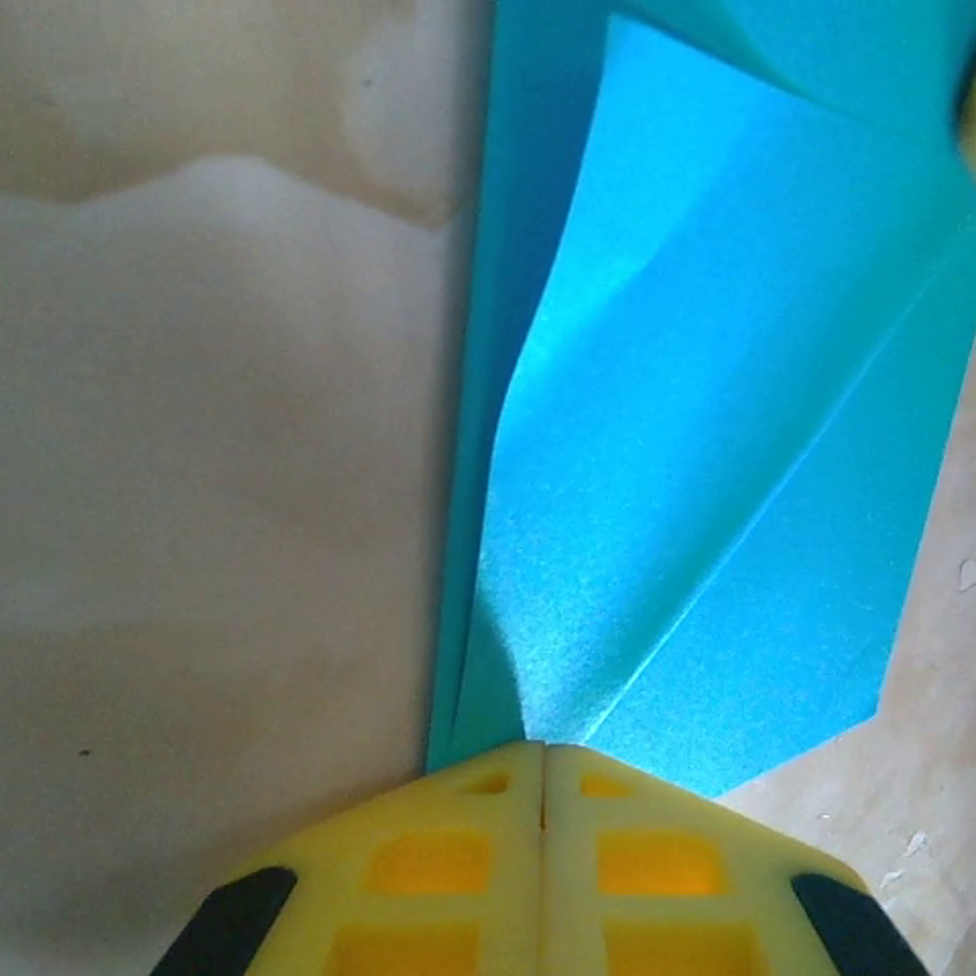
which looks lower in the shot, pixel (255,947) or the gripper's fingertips pixel (255,947)
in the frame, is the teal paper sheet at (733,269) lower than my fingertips no
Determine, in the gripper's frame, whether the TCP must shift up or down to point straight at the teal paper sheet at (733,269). up
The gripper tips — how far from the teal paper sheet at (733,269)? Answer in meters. 0.063 meters
